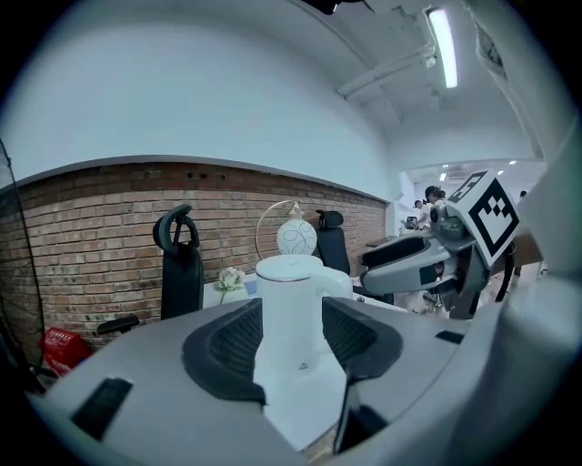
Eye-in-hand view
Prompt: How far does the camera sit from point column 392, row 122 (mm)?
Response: 2023

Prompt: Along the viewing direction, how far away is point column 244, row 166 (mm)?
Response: 735

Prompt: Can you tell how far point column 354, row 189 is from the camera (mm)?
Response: 1450

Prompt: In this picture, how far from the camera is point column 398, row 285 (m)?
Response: 0.110

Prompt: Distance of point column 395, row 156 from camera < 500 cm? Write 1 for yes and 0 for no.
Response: 1

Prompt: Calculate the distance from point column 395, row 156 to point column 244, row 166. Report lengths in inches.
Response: 126.4

